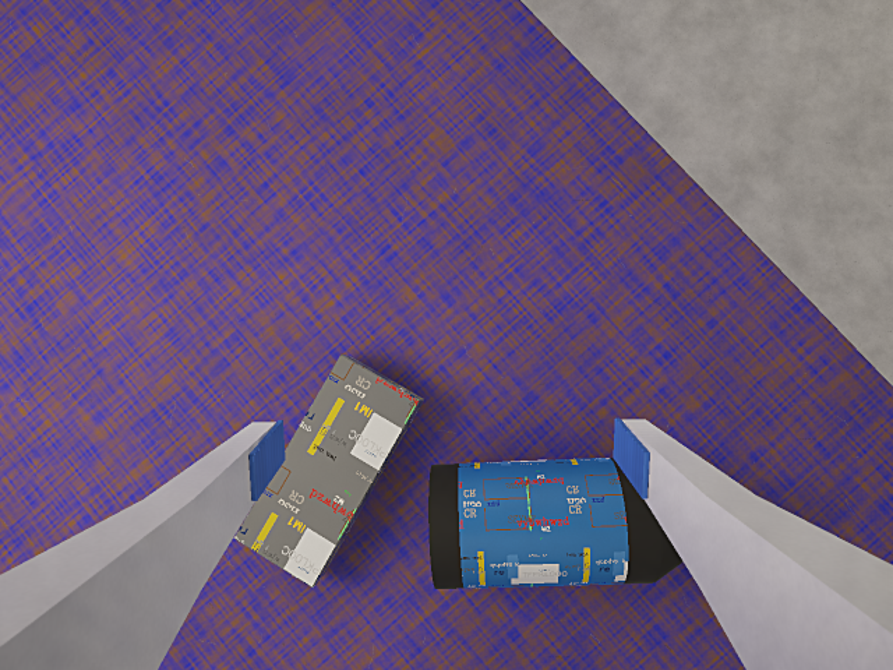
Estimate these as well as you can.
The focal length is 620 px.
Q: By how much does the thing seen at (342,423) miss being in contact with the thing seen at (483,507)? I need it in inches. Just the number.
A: 0.9
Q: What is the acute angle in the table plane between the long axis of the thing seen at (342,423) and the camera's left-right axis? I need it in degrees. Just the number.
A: 60
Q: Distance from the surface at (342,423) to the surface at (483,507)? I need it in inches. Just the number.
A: 3.7
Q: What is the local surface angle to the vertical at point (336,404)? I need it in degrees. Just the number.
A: 90
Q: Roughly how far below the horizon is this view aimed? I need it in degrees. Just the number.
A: 84
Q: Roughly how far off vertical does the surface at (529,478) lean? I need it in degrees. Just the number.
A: 35
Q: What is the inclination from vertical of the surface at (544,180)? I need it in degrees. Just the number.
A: 90
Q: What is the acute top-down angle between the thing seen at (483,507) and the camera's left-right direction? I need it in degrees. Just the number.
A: 3
